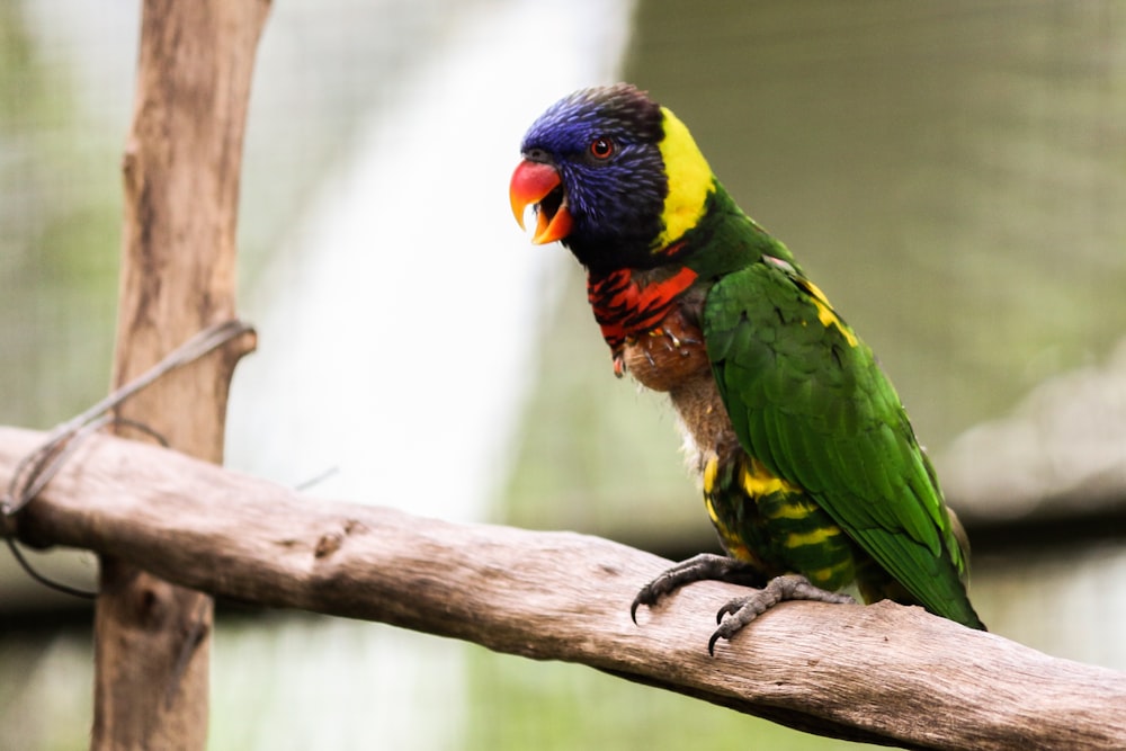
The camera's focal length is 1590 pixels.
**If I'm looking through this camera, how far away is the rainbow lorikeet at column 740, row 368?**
about 17.4 inches

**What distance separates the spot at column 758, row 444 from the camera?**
about 17.5 inches

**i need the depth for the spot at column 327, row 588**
about 18.8 inches

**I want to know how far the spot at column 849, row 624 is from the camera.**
about 16.0 inches

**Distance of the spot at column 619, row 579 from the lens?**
about 17.5 inches

